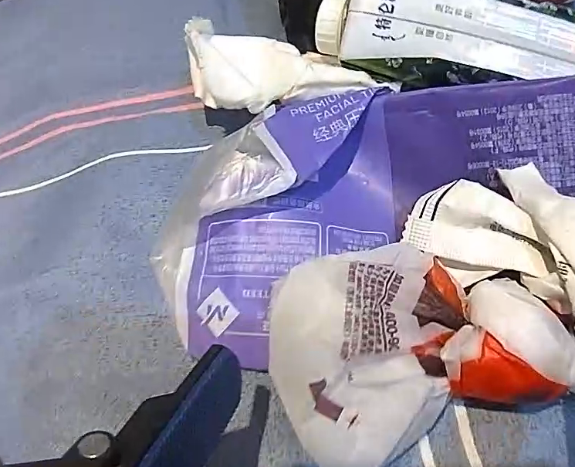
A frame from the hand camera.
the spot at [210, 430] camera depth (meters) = 0.10
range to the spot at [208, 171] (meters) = 0.18
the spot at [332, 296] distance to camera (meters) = 0.13
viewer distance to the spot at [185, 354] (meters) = 0.16
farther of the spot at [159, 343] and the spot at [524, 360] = spot at [159, 343]
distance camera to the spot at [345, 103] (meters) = 0.17
